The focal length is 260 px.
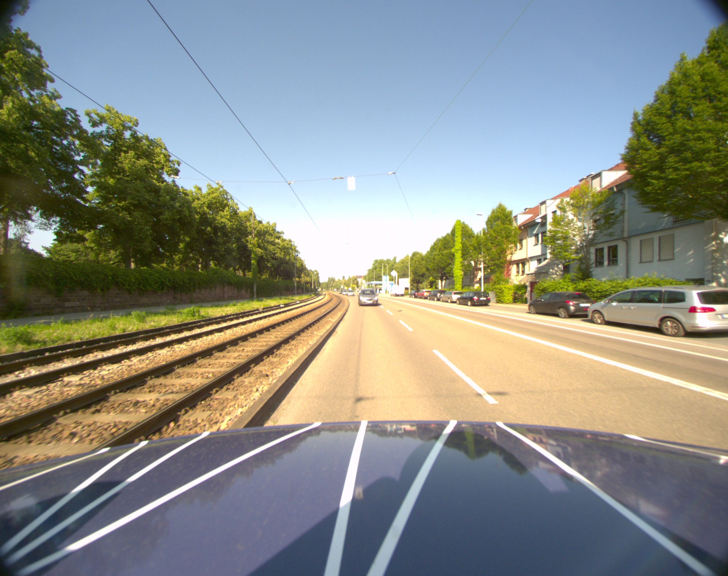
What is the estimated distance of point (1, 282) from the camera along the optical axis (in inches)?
438

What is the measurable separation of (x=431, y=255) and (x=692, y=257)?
1324 inches

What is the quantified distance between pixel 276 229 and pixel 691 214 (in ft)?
193

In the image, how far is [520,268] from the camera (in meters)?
31.7

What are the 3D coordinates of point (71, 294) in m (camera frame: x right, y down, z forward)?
(-15.54, 0.33, 14.05)

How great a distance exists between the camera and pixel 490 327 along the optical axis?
11.5 m

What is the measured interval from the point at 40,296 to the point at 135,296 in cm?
547

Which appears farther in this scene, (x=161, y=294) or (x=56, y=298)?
(x=161, y=294)

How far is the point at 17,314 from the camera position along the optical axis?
11684 millimetres

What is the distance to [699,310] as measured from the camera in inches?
331

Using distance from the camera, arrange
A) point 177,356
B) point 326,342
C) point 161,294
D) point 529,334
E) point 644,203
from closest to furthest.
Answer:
point 177,356 → point 326,342 → point 529,334 → point 644,203 → point 161,294

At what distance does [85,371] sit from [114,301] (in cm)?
1548

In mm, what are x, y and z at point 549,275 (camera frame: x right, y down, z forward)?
(15788, -1039, 22330)

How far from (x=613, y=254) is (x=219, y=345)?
29.6 metres

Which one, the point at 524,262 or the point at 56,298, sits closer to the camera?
the point at 56,298

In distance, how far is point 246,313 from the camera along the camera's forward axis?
1691 cm

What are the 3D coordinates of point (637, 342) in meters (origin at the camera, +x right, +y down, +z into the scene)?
(9.49, 1.89, 9.12)

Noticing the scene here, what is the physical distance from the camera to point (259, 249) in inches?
1739

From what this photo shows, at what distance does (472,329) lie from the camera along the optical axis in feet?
35.0

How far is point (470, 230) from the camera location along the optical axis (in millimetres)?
40475

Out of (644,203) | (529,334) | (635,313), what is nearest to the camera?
(529,334)

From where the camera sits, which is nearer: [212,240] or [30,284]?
[30,284]

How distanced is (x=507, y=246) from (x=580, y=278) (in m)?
10.7
